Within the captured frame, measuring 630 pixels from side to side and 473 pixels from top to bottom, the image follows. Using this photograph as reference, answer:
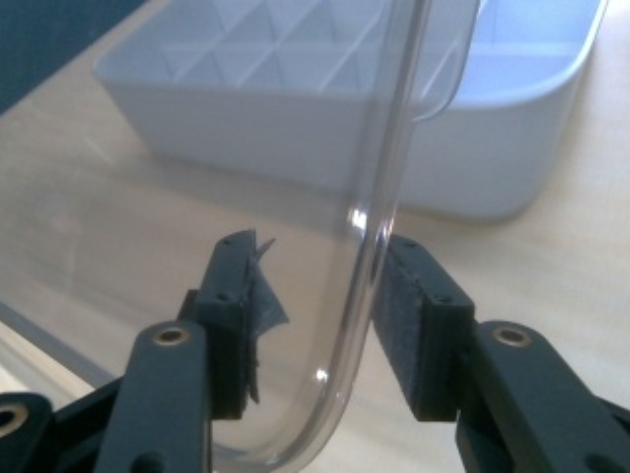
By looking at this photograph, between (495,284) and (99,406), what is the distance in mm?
195

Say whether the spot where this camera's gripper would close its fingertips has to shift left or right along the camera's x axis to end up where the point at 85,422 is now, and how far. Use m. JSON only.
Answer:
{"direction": "left", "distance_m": 0.032}

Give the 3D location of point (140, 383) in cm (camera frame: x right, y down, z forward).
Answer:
(-2.4, 2.0, 5.7)

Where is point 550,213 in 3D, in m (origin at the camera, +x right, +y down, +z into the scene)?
(0.121, -0.012, 0.233)

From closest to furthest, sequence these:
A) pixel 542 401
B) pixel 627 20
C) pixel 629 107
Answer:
pixel 542 401 < pixel 629 107 < pixel 627 20

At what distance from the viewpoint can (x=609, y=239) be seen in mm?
217

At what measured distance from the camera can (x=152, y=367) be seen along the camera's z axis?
0.06 meters

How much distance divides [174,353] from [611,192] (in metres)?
0.25

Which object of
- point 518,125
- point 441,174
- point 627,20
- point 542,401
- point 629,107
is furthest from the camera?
point 627,20

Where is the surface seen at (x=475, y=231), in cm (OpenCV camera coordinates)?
(8.5, -0.3, 23.6)

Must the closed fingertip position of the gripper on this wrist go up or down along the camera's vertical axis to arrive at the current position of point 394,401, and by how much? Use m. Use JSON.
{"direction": "down", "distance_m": 0.066}

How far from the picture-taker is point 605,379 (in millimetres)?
181

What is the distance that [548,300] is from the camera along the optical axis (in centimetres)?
20.5

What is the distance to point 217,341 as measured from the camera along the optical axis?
0.07 m

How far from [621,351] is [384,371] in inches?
3.74

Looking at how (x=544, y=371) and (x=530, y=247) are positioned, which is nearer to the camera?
(x=544, y=371)

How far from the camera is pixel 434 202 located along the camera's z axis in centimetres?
23.9

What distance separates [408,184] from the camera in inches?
9.34

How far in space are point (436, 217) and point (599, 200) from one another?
79 mm

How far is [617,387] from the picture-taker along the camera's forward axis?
17.9cm

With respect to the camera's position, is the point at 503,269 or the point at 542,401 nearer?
the point at 542,401

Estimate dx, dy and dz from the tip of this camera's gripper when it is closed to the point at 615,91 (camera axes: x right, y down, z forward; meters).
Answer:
(0.184, -0.095, 0.164)

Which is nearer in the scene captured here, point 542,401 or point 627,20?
point 542,401

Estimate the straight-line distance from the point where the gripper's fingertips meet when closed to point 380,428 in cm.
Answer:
11.0

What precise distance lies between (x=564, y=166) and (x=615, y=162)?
24 millimetres

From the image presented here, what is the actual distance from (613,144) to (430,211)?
0.11m

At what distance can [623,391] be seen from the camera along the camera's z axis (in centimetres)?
17.7
